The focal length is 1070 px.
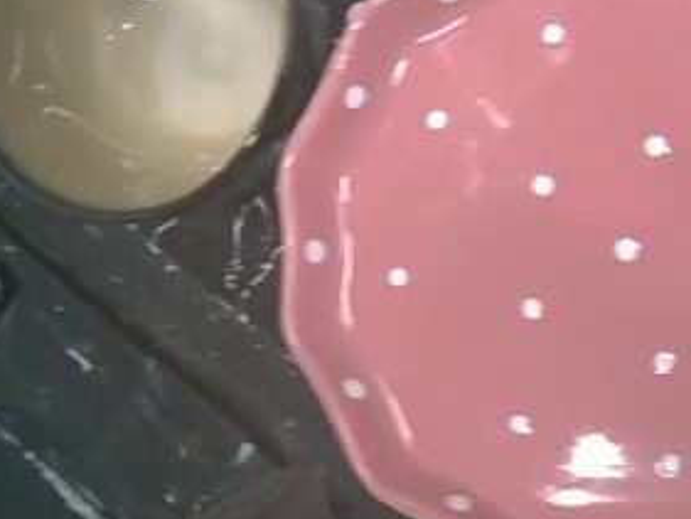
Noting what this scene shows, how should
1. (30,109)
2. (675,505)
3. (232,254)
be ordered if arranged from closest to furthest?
(675,505), (30,109), (232,254)

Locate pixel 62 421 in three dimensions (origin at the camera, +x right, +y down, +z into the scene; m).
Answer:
(-0.107, 0.064, 0.448)

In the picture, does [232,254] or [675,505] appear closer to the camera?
[675,505]

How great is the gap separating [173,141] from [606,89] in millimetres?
158

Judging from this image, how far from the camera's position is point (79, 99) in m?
0.40

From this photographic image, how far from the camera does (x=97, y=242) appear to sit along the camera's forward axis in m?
0.44

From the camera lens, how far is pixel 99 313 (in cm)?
44.3

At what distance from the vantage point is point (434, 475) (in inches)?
12.42

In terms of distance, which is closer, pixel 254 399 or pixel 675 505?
pixel 675 505

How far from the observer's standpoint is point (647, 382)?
0.30 m

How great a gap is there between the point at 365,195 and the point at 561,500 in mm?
109

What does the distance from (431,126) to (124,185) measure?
0.345 feet

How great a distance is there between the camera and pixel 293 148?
0.33 m

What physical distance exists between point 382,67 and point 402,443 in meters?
0.11

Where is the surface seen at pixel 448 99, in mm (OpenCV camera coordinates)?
(32, -48, 326)

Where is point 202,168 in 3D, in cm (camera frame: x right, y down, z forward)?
(-4.3, -2.8, 36.6)

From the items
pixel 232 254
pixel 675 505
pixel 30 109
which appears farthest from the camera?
pixel 232 254

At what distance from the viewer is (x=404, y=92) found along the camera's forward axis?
330 millimetres

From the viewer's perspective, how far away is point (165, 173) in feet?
1.22

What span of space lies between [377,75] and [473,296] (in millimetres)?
71

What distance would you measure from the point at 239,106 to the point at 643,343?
172mm

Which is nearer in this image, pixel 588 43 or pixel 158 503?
pixel 588 43

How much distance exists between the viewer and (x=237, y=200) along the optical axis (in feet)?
1.35
